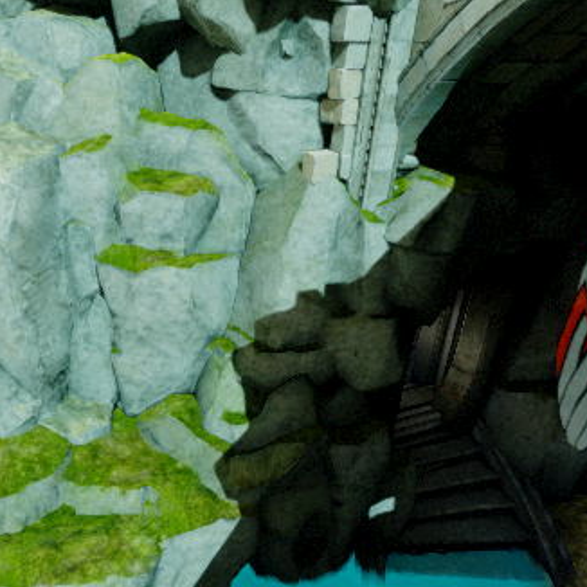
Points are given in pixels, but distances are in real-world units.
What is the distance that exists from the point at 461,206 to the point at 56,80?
7.62 meters

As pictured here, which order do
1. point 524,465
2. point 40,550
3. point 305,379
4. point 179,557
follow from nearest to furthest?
point 40,550 → point 179,557 → point 305,379 → point 524,465

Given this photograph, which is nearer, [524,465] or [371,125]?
[371,125]

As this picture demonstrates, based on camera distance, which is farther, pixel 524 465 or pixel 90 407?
pixel 524 465

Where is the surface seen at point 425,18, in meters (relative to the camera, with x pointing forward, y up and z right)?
(9.33, 4.06, 1.86)

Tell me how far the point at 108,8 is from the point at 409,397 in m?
11.3

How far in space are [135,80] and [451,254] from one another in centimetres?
645

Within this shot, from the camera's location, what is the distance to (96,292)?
34.8 ft

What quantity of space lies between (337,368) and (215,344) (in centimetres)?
235

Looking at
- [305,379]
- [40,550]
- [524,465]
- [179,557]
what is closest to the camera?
[40,550]

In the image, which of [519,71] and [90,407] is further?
[90,407]

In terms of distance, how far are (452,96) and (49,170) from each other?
6866 mm

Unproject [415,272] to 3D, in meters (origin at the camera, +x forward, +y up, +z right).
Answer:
(10.39, 0.32, 1.97)

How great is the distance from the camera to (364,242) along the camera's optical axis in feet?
33.9

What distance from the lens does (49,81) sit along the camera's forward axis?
10.5 meters

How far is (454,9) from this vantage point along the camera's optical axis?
8650 millimetres

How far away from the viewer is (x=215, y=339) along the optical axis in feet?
36.2

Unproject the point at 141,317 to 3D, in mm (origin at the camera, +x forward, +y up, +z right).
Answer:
(10335, -462, -2857)

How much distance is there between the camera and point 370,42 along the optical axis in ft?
30.9

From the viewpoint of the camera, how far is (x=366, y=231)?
33.7 ft

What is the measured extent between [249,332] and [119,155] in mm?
4034

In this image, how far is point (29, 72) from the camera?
10.5 m

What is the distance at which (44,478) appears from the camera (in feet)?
30.5
